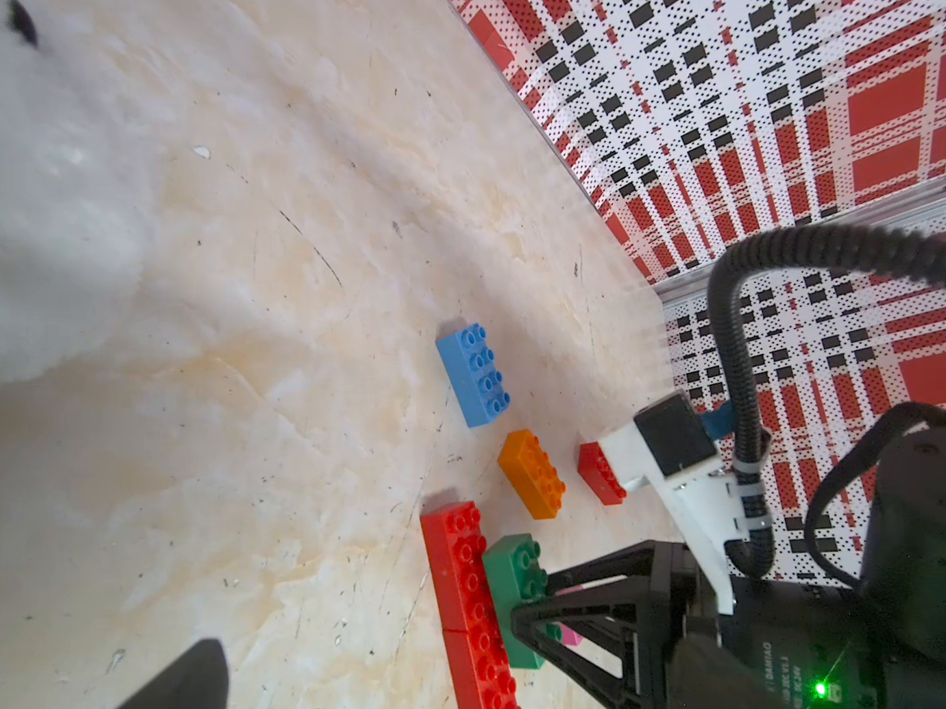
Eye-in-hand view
What's the camera depth reading for the blue brick @ (474, 374)? A rough figure will do.
=> ~0.32 m
The blue brick @ (474, 374) — left of the gripper or not?
=> no
How far forward is the orange brick @ (532, 473), measured from the fingertips along where the gripper points? A rough figure will do.
=> ~0.23 m
How far must I translate sideways so my jaws align with the orange brick @ (532, 473)? A rough figure will do.
=> 0.06 m to the right
